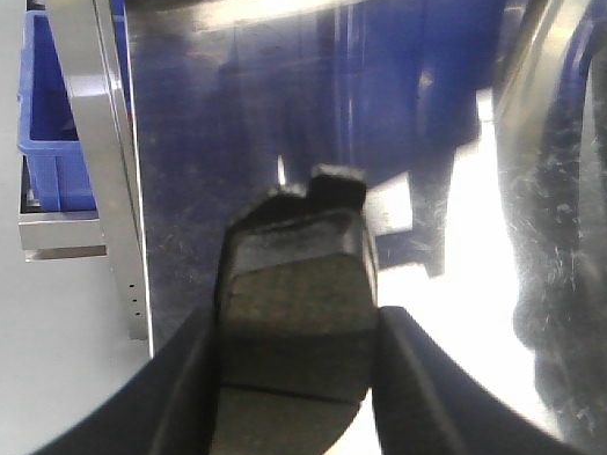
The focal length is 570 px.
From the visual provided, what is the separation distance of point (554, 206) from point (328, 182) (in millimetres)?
407

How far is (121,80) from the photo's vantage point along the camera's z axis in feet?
2.08

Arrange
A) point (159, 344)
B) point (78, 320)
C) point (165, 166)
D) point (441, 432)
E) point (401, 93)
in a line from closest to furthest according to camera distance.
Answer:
1. point (441, 432)
2. point (159, 344)
3. point (165, 166)
4. point (401, 93)
5. point (78, 320)

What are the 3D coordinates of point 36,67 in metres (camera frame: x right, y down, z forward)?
(-0.478, -0.287, 1.011)

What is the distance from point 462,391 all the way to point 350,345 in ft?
0.10

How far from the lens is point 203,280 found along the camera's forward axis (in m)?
0.38

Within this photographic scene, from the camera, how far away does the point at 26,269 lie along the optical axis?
1.33 metres

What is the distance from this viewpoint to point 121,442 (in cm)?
7.3

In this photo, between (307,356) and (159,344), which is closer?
(307,356)

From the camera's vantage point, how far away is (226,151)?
1.492 ft

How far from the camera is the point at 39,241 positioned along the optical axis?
3.170ft

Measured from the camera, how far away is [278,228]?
10.6cm

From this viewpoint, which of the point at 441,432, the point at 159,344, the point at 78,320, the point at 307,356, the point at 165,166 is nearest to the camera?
the point at 441,432

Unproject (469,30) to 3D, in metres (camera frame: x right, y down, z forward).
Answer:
(0.182, -0.216, 0.619)

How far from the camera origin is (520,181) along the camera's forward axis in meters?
0.48

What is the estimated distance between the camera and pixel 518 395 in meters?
0.36

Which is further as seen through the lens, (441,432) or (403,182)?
(403,182)

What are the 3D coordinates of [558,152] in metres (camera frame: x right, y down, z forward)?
(0.225, -0.067, 0.504)

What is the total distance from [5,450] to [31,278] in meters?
0.39

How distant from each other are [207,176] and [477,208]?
0.697ft

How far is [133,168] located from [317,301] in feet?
2.17

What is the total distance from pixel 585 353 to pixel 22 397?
111.1cm

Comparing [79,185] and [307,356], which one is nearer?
[307,356]
